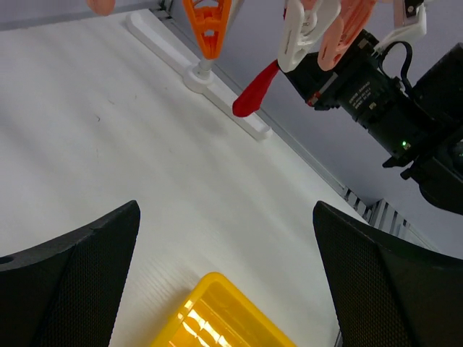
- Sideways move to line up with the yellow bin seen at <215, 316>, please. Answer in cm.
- left 1.7cm
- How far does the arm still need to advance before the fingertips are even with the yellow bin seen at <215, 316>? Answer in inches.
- roughly 0.4in
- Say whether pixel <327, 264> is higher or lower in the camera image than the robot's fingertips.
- lower
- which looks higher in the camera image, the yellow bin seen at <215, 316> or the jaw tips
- the jaw tips
